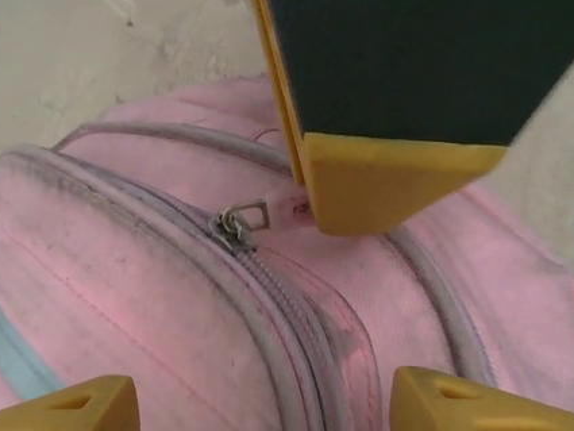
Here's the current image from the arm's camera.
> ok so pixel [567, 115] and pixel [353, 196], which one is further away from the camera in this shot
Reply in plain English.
Probably pixel [567, 115].
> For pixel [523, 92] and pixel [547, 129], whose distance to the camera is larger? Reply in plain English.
Pixel [547, 129], I'd say.
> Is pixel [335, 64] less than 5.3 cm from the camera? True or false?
false
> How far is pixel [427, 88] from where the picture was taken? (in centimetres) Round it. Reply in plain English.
Somewhere near 8 cm.
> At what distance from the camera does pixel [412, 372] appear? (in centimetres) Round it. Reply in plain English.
It's 9 cm away.
